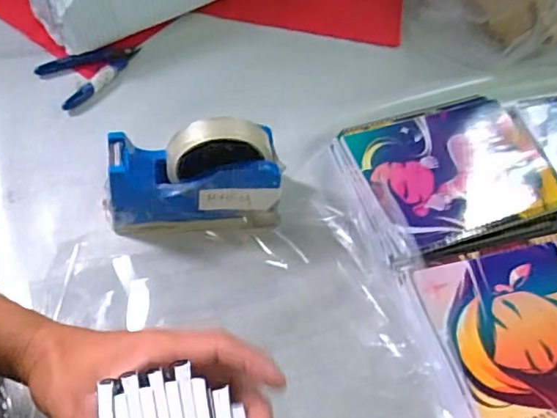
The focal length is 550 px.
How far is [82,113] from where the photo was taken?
0.587 metres

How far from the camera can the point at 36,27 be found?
649mm

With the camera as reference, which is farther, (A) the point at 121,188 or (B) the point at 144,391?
(A) the point at 121,188

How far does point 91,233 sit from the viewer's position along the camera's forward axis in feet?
1.685

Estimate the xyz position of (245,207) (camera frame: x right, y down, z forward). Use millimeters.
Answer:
(-31, -1, 513)

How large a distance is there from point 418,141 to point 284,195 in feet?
0.499

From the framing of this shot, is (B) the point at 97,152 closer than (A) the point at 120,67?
Yes

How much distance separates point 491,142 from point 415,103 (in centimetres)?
10.6

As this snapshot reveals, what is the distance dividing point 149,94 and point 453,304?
39.0 centimetres

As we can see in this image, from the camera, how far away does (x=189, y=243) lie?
20.33 inches

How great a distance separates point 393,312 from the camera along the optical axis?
0.499 m

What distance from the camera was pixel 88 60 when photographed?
625mm

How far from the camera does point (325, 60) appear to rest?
66.6 cm

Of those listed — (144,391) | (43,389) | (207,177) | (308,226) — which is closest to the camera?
(144,391)

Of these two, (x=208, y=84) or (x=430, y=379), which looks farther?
(x=208, y=84)

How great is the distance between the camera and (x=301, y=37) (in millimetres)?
693

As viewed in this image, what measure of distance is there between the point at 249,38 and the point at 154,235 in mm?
301

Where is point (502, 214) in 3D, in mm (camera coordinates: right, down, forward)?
(221, 5, 546)

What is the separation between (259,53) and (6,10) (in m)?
0.306

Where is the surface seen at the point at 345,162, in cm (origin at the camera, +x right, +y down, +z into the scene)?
(6.9, -4.8, 56.7)

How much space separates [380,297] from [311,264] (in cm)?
7.1

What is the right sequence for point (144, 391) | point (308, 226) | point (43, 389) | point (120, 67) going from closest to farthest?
point (144, 391) → point (43, 389) → point (308, 226) → point (120, 67)

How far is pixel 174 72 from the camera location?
643 millimetres
